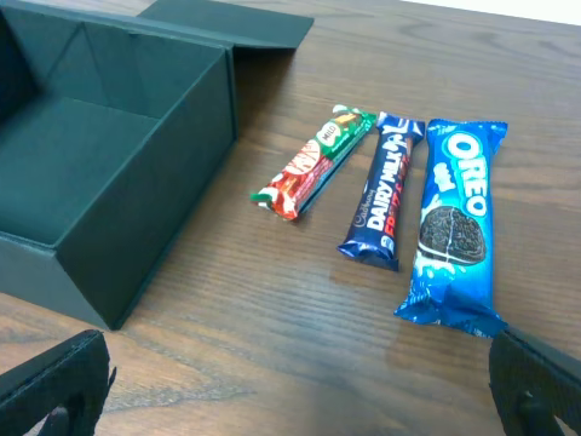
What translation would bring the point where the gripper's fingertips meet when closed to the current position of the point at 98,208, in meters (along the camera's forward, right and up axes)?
(0.072, -0.082, 0.038)

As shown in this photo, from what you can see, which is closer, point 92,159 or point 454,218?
point 454,218

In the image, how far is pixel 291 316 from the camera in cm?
23.0

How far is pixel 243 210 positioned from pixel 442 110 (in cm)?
21.5

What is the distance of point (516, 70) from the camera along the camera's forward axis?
1.355ft

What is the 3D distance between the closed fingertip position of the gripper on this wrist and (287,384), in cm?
12.3

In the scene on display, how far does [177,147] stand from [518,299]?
0.741 ft

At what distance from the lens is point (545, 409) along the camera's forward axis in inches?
2.87

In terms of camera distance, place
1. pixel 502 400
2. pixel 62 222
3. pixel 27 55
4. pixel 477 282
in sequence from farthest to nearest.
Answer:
pixel 27 55
pixel 62 222
pixel 477 282
pixel 502 400

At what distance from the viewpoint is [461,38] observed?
0.454 metres

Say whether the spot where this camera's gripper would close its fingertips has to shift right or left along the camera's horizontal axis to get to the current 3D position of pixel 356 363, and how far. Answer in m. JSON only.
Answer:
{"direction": "right", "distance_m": 0.036}

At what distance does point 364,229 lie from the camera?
0.246 m

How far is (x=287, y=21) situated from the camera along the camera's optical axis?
1.522ft

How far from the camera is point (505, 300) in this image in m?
0.241

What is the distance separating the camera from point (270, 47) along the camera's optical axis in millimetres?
388

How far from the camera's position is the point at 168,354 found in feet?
0.702

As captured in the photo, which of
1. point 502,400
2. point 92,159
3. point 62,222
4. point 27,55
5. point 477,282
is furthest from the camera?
point 27,55

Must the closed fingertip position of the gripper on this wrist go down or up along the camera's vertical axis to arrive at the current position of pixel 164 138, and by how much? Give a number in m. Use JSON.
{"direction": "up", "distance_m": 0.076}

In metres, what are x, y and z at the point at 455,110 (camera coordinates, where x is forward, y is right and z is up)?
(0.364, 0.155, 0.100)

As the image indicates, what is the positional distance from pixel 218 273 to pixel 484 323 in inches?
6.09

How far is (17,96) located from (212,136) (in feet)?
0.638

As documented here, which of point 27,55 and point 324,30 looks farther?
point 324,30

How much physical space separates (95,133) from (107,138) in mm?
13

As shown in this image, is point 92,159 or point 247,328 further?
point 92,159

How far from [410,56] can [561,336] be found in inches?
12.43

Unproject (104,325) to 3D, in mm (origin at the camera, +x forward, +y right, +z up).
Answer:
(209, -99, -57)

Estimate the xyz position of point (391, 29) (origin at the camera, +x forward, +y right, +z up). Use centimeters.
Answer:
(46.1, 12.0, 22.3)
